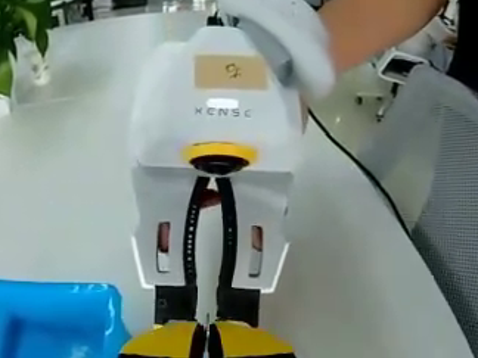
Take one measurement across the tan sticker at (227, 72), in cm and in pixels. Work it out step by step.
True size ≈ 2.5 cm
Endpoints: (195, 72), (266, 72)
Size in the image = 266 − 195 = 71 px
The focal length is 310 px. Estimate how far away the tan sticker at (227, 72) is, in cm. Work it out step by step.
Depth = focal length × true size / size in the image = 310 × 2.5 / 71 = 10.9 cm
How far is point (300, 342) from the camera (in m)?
0.202
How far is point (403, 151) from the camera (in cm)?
31.9
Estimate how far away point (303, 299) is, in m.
0.230
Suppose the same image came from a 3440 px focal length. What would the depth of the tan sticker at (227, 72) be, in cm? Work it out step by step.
Depth = focal length × true size / size in the image = 3440 × 2.5 / 71 = 121.1 cm
